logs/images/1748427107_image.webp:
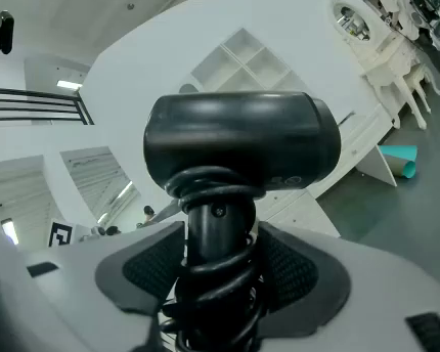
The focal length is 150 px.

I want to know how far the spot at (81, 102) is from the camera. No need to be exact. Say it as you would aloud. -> two hundred three centimetres
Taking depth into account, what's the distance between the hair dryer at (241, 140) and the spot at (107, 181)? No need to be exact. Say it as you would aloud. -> four hundred twenty-eight centimetres
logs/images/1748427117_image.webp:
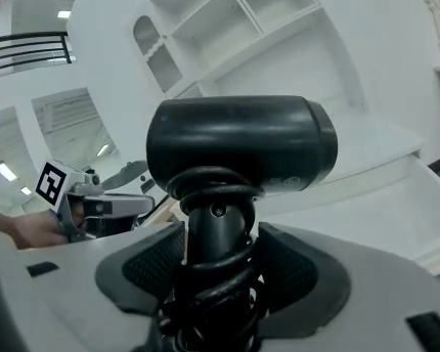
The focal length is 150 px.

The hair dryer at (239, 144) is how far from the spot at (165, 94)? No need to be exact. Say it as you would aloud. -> ninety-two centimetres
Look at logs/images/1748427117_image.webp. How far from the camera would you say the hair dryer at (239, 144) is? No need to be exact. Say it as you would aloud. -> nine centimetres
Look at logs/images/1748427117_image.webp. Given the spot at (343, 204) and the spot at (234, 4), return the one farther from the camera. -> the spot at (234, 4)
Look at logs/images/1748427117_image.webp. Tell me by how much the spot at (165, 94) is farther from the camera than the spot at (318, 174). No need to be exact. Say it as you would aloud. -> seventy-one centimetres
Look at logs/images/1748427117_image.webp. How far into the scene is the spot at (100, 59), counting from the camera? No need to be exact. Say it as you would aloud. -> one hundred sixteen centimetres
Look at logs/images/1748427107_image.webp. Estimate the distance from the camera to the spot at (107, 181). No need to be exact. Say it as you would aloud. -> three hundred thirty-four centimetres
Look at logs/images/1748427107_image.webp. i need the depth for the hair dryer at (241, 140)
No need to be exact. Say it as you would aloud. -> nine centimetres
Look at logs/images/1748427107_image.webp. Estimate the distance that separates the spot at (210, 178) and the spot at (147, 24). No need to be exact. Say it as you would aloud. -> two hundred sixty-four centimetres
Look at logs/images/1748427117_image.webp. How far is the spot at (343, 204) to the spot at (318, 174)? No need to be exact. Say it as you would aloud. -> forty-seven centimetres
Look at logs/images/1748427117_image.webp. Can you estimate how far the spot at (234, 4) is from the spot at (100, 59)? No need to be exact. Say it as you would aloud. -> one hundred sixty-two centimetres
